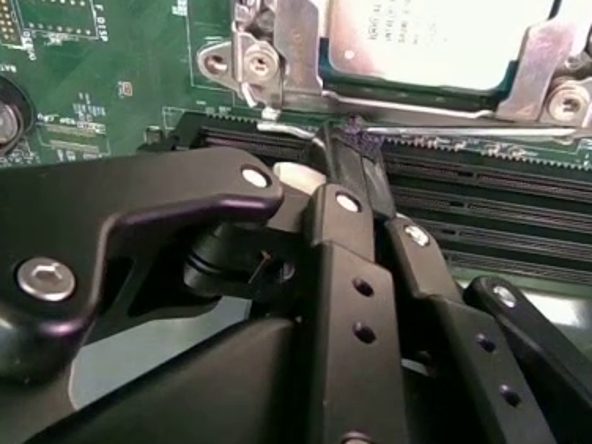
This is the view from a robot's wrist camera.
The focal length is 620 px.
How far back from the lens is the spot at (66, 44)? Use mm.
156 mm.
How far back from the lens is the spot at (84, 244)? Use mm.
80 mm.
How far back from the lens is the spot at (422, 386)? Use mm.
94 mm.
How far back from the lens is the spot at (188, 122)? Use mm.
160 mm.
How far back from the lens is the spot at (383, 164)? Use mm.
146 mm.
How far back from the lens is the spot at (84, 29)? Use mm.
152 mm.
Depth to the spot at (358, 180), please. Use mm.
132 mm.
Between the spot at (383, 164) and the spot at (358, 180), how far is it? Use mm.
16 mm.
